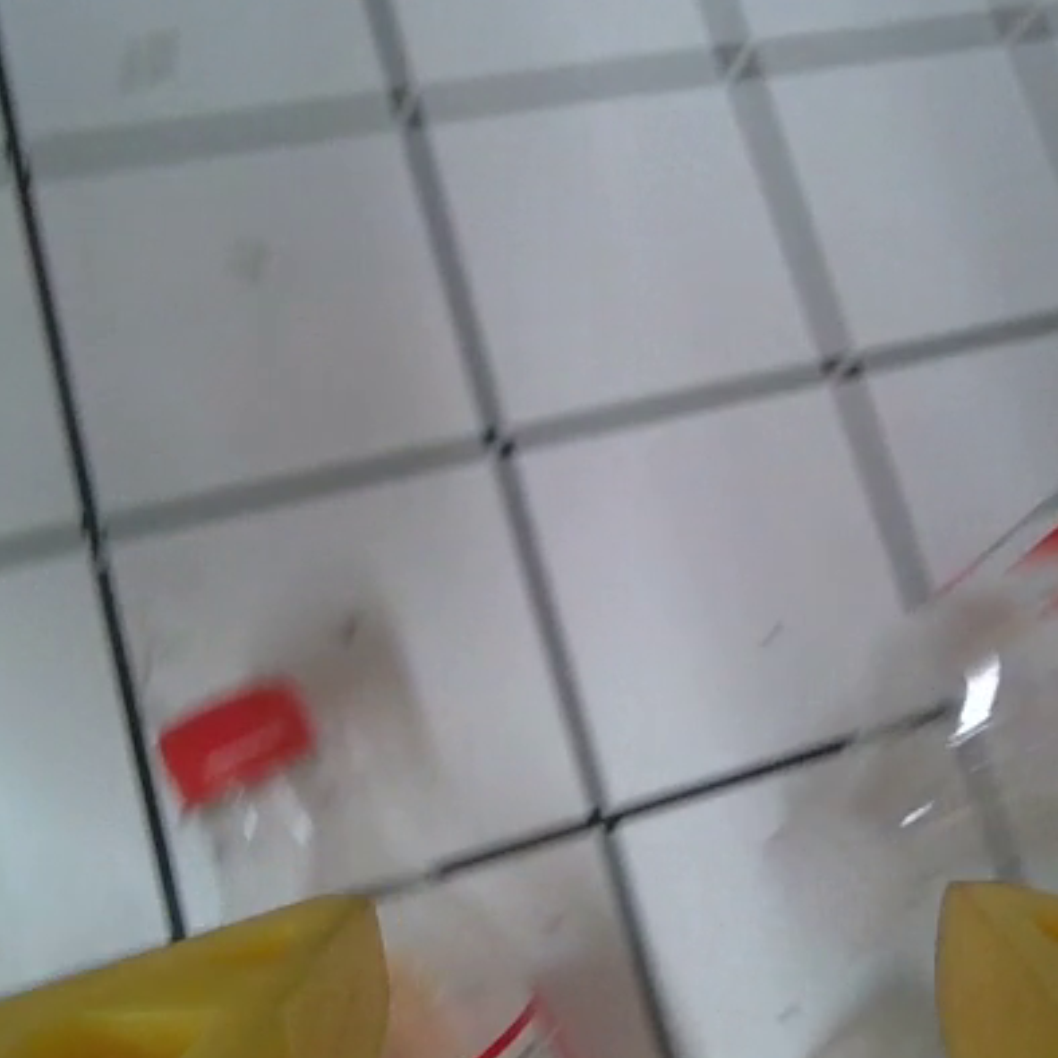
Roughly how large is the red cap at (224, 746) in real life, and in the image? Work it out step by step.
True size ~ 2.8 cm
Endpoints: (170, 774), (305, 707)
Size in the image = sqrt((305 - 170)**2 + (774 - 707)**2) = 151 px
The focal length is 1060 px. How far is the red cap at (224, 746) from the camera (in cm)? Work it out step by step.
Distance = focal length * true size / size in the image = 1060 * 2.8 / 151 = 19.7 cm
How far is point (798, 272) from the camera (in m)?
0.305
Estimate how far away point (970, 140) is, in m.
0.326
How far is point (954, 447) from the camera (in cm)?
30.2
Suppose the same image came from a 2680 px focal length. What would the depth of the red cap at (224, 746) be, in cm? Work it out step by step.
Distance = focal length * true size / size in the image = 2680 * 2.8 / 151 = 49.7 cm
